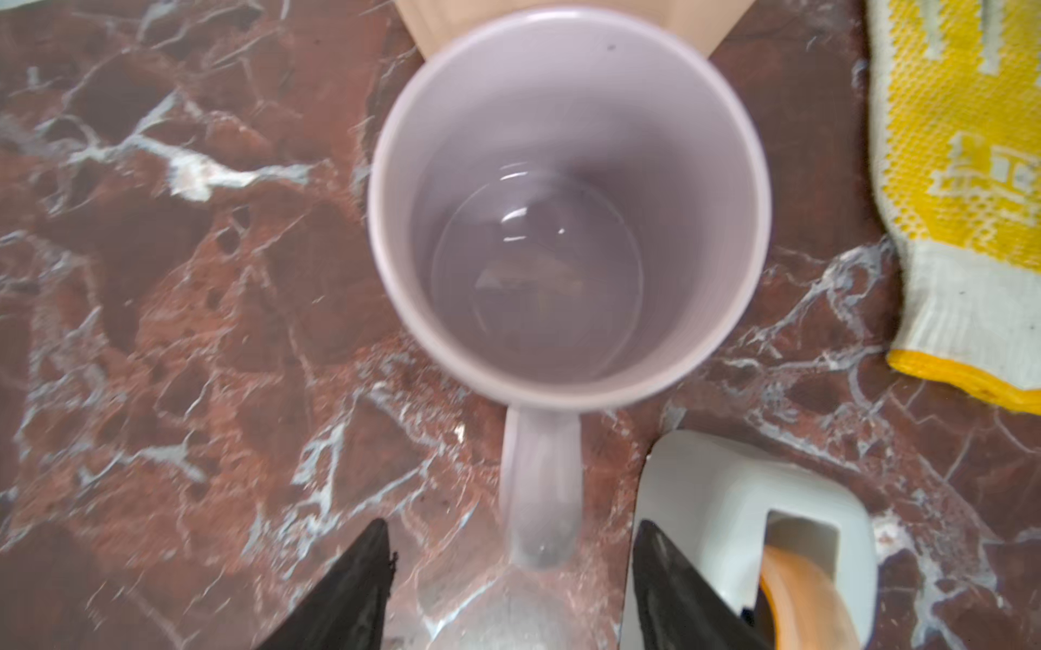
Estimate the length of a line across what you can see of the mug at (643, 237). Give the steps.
Real size: about 8.5 cm
Opposite edges: (418, 341), (767, 180)
Size in pixels = sqrt((767 - 418)^2 + (341 - 180)^2) = 384 px
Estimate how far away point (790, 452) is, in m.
0.162
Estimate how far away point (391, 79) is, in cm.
17.8
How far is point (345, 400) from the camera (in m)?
0.161
